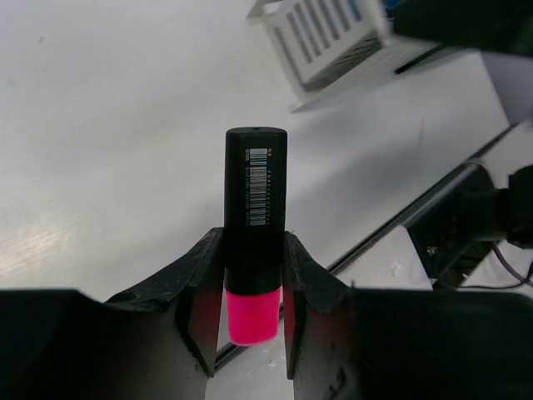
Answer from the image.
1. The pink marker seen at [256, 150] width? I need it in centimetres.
2.5 cm
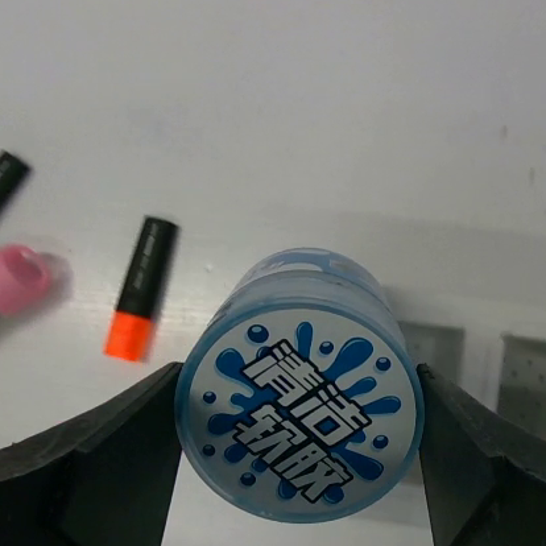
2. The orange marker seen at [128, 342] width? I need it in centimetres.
2.6 cm
